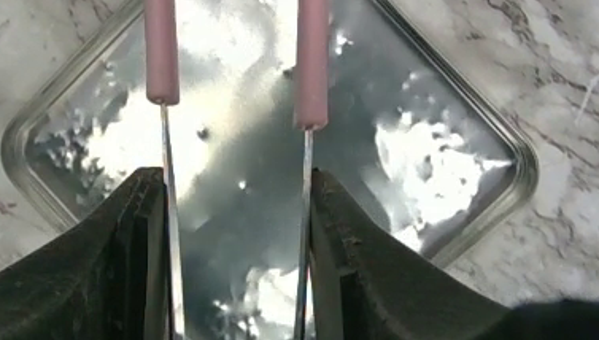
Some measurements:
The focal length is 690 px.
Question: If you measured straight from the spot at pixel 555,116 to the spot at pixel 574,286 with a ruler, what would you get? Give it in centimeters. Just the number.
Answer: 7.9

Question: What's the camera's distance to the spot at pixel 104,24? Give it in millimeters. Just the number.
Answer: 313

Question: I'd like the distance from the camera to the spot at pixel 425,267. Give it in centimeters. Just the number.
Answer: 9.4

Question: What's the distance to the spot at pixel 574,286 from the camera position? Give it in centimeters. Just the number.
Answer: 32.9

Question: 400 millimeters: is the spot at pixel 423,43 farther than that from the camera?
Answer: No.

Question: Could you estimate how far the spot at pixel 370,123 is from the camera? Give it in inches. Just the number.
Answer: 12.5

